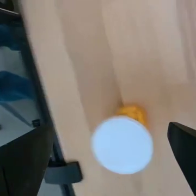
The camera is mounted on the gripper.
Projected onto the approach axis, the distance from the fingertips to the round white cap at (122, 142) comes to 1.7 cm.
The planar move that aligns the end effector with the round white cap at (122, 142) is 1.2 cm right and 2.2 cm down.
